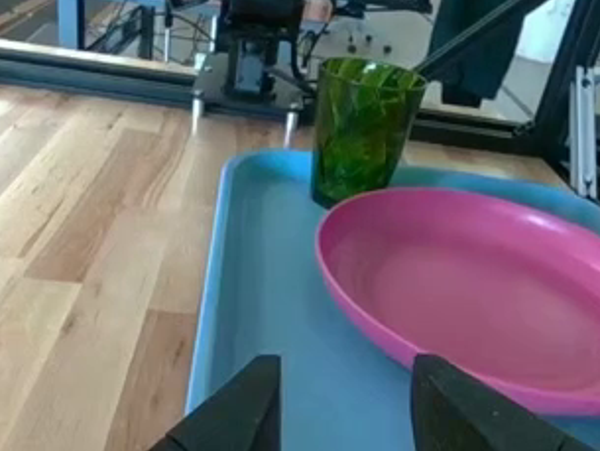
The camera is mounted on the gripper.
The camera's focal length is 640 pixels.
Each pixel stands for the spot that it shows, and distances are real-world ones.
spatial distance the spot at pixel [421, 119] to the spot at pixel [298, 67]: 16.9 cm.
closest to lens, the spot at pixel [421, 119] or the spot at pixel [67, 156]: The spot at pixel [67, 156].
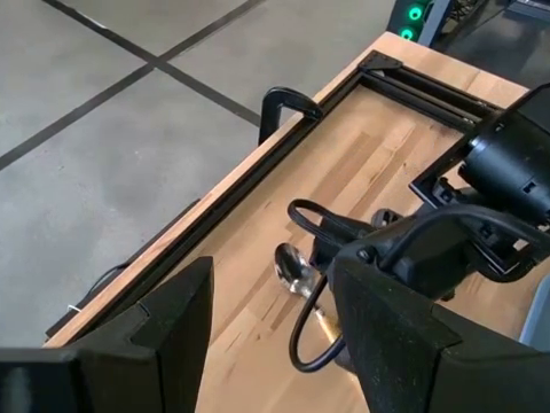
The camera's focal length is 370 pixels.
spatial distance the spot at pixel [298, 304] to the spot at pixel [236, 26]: 227.4 cm.
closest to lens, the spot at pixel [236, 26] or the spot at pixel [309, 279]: The spot at pixel [309, 279].
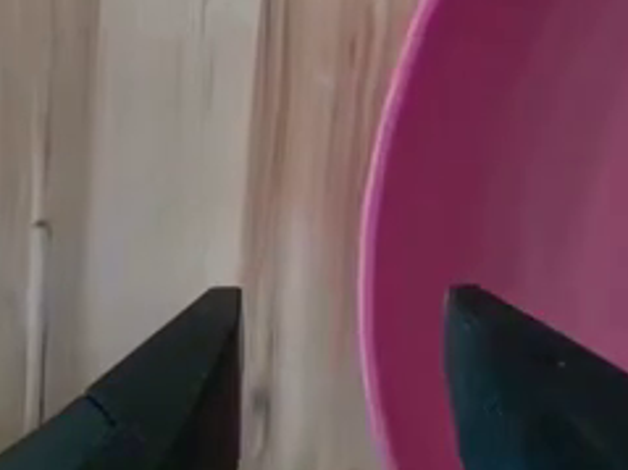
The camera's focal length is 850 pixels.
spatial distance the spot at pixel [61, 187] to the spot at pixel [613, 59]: 11.7 cm.
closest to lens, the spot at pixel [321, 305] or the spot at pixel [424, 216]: The spot at pixel [424, 216].
